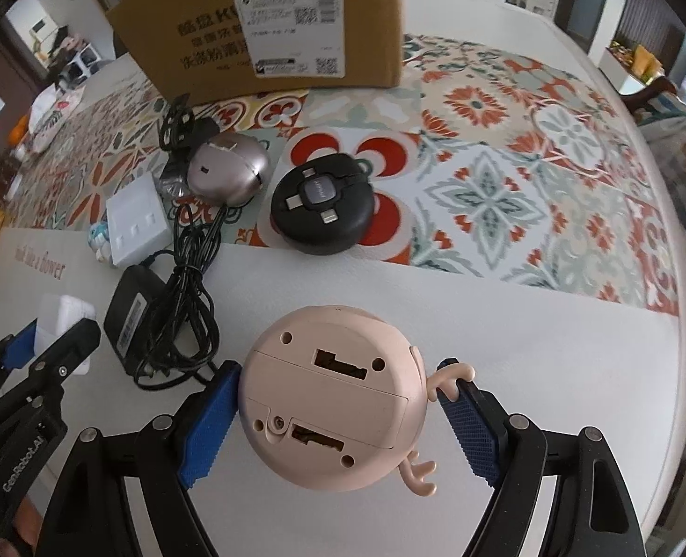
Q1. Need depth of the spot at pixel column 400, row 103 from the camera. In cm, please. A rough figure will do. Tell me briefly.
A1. Roughly 19 cm from the viewpoint.

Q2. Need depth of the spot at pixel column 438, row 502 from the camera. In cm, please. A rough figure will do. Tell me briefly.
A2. Roughly 11 cm from the viewpoint.

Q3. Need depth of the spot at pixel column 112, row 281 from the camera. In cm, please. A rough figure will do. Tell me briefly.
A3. Roughly 17 cm from the viewpoint.

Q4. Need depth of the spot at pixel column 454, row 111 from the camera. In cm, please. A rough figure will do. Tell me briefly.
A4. Roughly 18 cm from the viewpoint.

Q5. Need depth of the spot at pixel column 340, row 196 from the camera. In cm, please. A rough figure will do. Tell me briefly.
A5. Roughly 13 cm from the viewpoint.

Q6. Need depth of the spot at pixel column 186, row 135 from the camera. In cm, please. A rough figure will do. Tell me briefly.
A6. Roughly 17 cm from the viewpoint.

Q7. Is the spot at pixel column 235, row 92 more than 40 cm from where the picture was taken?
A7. No.

